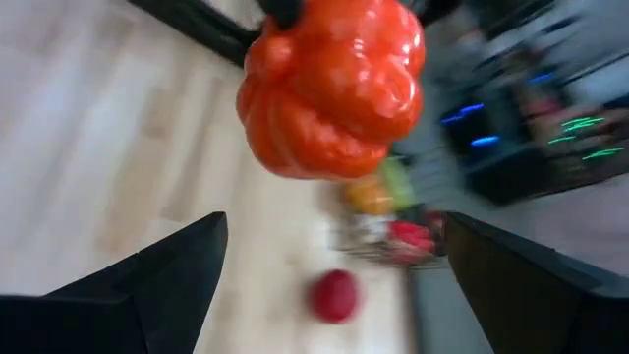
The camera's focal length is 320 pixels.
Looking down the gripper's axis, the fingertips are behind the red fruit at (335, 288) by 233 millimeters.
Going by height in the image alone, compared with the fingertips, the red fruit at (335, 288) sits lower.
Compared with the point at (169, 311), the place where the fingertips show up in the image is higher.
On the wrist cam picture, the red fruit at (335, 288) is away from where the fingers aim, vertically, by 222 millimeters down.
